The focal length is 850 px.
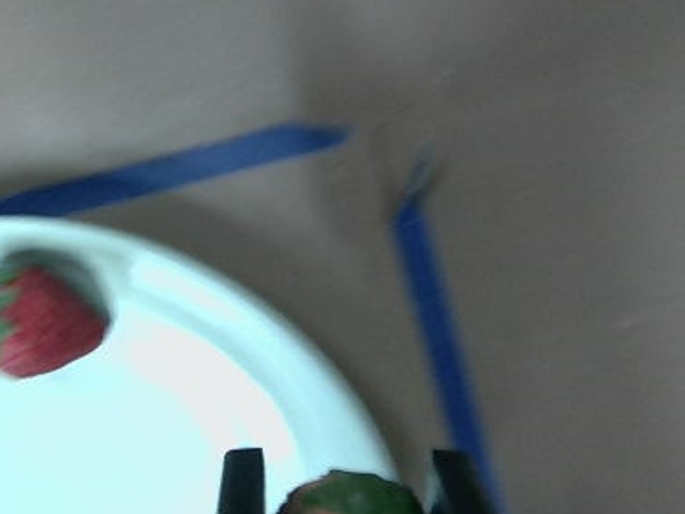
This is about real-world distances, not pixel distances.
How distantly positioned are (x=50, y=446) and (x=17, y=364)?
0.049 meters

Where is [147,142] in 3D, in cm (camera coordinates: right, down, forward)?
(-5.3, -3.1, 22.6)

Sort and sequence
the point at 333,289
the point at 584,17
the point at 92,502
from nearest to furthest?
the point at 584,17 < the point at 333,289 < the point at 92,502

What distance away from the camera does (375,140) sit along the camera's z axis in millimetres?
225

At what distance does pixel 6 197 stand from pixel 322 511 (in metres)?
0.140

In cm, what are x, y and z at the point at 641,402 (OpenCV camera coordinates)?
(8.3, 4.1, 24.9)

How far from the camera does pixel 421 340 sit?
243mm

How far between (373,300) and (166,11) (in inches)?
3.77

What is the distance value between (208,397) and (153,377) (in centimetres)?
1.7

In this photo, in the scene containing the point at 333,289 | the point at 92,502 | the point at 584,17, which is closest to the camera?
the point at 584,17

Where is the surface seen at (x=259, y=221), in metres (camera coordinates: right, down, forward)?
(-0.023, -0.010, 0.233)

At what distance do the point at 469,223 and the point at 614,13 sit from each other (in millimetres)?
63

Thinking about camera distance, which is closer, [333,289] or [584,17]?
[584,17]

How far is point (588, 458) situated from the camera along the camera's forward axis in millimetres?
255

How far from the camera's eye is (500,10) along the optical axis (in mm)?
214

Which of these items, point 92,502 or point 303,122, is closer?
point 303,122

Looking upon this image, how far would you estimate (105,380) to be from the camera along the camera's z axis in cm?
24.8

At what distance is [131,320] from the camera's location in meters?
0.240

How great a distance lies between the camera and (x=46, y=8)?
21.5cm

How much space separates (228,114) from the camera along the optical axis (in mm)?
223

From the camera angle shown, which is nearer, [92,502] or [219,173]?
[219,173]

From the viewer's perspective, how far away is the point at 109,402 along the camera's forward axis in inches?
9.85

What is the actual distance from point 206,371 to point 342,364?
0.039 metres
